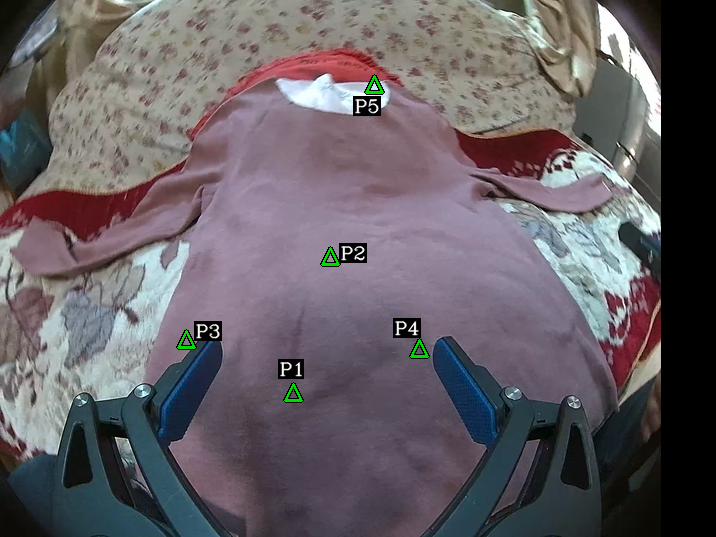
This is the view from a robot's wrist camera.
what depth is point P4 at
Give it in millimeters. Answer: I'd estimate 150 mm.
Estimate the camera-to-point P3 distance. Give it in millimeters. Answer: 146 mm.
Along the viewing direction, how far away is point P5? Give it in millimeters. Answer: 313 mm.
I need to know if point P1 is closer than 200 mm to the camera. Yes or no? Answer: Yes.
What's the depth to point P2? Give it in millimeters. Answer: About 202 mm from the camera.
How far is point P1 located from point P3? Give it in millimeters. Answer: It's about 79 mm.
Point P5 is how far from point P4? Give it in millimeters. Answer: It comes to 374 mm.
